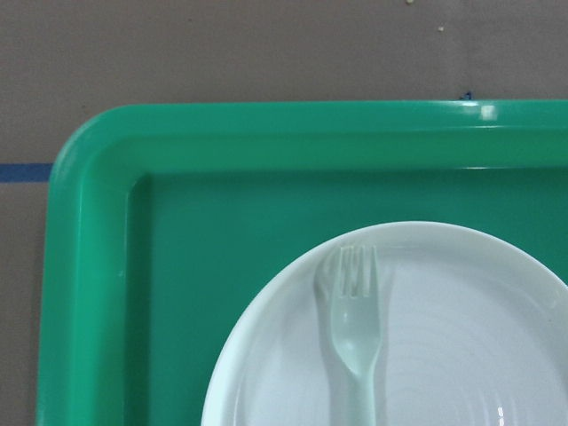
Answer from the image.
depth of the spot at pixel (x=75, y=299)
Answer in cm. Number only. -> 16.8
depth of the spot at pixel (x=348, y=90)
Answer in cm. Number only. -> 21.6
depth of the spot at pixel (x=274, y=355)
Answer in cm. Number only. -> 18.9
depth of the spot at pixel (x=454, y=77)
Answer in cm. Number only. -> 21.9
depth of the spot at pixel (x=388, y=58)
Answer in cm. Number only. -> 21.9
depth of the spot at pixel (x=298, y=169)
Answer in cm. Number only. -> 20.5
